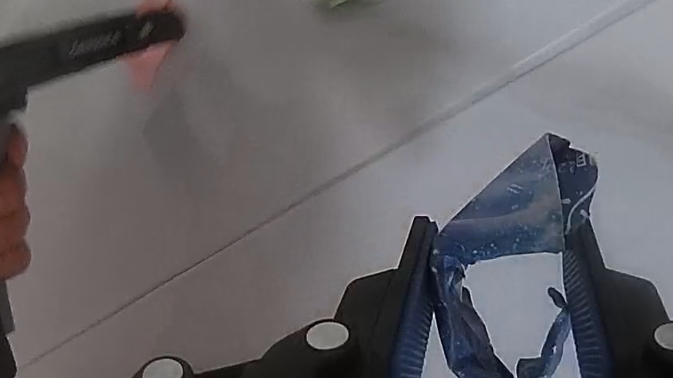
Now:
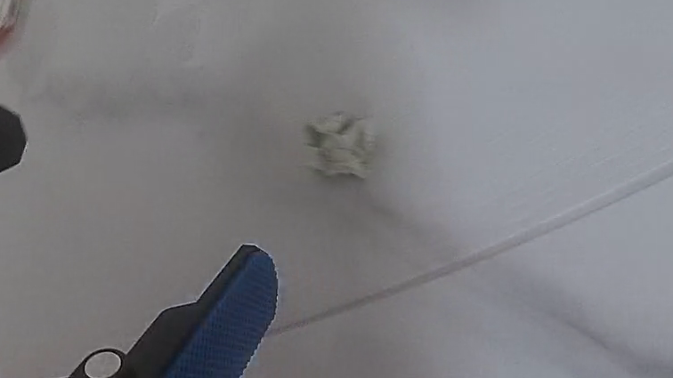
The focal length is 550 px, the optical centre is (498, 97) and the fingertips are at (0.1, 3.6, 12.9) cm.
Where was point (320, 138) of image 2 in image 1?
out of view
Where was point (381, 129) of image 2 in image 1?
out of view
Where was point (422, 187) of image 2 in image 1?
out of view
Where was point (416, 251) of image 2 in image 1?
[456, 70]
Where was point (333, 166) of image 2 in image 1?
out of view
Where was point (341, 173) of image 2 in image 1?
out of view
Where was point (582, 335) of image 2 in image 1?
out of view
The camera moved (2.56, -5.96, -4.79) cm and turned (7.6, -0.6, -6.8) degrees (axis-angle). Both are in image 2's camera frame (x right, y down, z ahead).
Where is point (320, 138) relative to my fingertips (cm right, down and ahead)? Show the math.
Match in image 1: out of view, so can't triangulate
Depth by eye ~ 28.5 cm
Right of the camera ~ -9.6 cm
Down from the camera ~ 2.2 cm
Offset = (right, down, depth) - fingertips = (-9.6, 2.2, 28.5) - (0.1, 3.6, 12.9) = (-9.7, -1.4, 15.6) cm
Would the fingertips close on that exact spot? no
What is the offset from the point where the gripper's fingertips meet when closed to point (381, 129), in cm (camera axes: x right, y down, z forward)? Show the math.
Match in image 1: out of view, so can't triangulate
Depth by eye ~ 30.1 cm
Right of the camera = (x - centre x) * depth / focal length = (381 - 498) * 30.1 / 550 = -6.4 cm
Down from the camera = (y - centre y) * depth / focal length = (129 - 97) * 30.1 / 550 = 1.8 cm
Offset = (right, down, depth) - fingertips = (-6.4, 1.8, 30.1) - (0.1, 3.6, 12.9) = (-6.5, -1.8, 17.2) cm
Would the fingertips close on that exact spot? no
